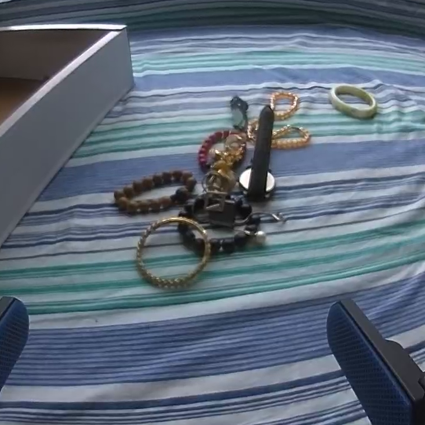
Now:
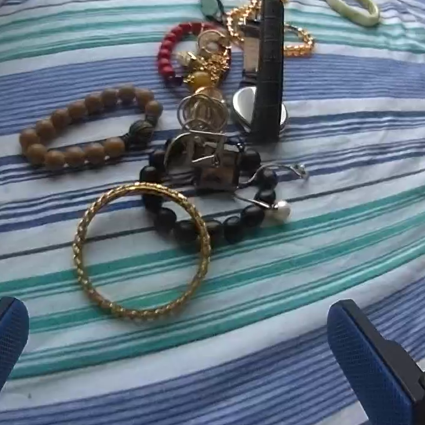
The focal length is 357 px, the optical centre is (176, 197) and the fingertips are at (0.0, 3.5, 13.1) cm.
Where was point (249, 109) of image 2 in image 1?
[247, 182]
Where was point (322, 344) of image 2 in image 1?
[280, 318]
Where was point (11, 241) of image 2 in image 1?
[103, 244]
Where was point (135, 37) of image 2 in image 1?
[187, 141]
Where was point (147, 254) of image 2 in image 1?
[178, 255]
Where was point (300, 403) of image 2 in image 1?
[259, 350]
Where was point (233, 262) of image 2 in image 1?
[226, 263]
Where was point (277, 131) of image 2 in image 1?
[265, 194]
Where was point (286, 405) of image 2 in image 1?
[249, 349]
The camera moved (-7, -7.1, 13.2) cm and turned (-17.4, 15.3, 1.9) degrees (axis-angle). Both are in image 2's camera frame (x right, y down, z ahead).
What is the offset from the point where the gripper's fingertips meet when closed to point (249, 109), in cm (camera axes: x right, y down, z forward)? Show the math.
In image 1: (247, 182)
Lens distortion: small
Without the rotation = (247, 182) rotated by (17.4, -15.3, -1.9) degrees = (149, 68)
Parallax in x = 149 - 249 = -100 px
Pixels from centre = 149 - 176 = -27 px
Depth = (focal length * move right - pixels from centre * move ahead) / parallax = (357 * (-7) - (-27) * 13.2) / (-100) = (-2499 - (-356.4)) / (-100) = -2142.6 / (-100) = 21.4 cm
Right of the camera: about 4.5 cm
Down from the camera: about -5.5 cm
From the fingertips = (right, down, depth) - fingertips = (4.5, -5.5, 21.4) - (0.0, 3.5, 13.1) = (4.5, -9.0, 8.3) cm
If I closed now, would that point be between the fingertips? no
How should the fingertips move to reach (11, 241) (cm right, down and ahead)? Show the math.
In image 1: (103, 244)
Lens distortion: large, but it mostly cancels out here
Without the rotation = (103, 244) rotated by (17.4, -15.3, -1.9) degrees = (-6, 138)
Parallax in y = 138 - 241 = -103 px
Pixels from centre = 138 - 197 = -59 px
Depth = (focal length * move down - pixels from centre * move ahead) / parallax = (357 * (-7.1) - (-59) * 13.2) / (-103) = (-2534.7 - (-778.8)) / (-103) = -1755.9 / (-103) = 17.0 cm
Right of the camera: about -8.6 cm
Down from the camera: about 2.3 cm
From the fingertips = (right, down, depth) - fingertips = (-8.6, 2.3, 17.0) - (0.0, 3.5, 13.1) = (-8.6, -1.2, 3.9) cm
If I closed now, would that point be between the fingertips? no
